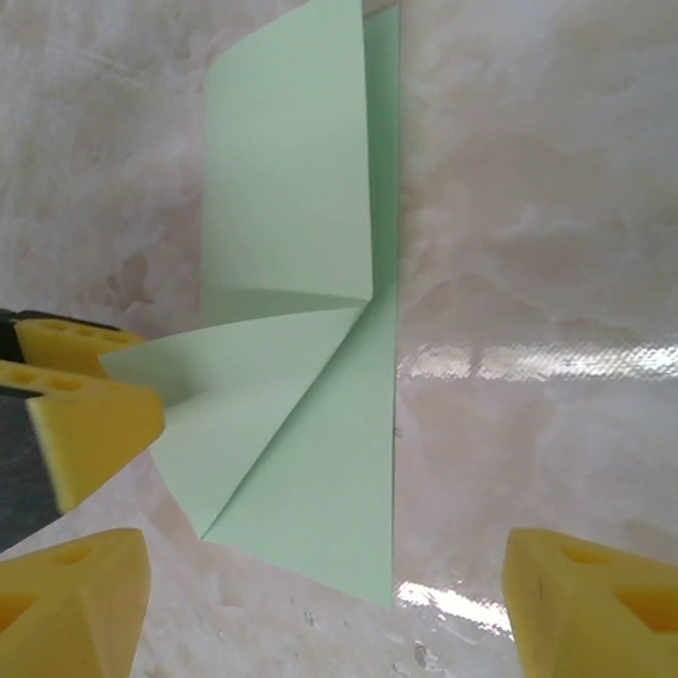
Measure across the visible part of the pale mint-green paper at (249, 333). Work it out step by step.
Physical span ≈ 20.3 cm
Edge pixels: (246, 549), (254, 34)
Span in pixels = √((254 - 246)² + (549 - 34)²) = 515 px
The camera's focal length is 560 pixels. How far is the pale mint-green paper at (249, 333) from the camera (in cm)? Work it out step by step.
Distance = focal length × physical span / span in pixels = 560 × 20.3 / 515 = 22.1 cm
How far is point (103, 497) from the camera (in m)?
0.293
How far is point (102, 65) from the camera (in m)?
0.292
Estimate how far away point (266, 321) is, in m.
0.193
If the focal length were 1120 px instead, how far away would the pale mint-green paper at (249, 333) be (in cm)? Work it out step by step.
Distance = focal length × physical span / span in pixels = 1120 × 20.3 / 515 = 44.1 cm
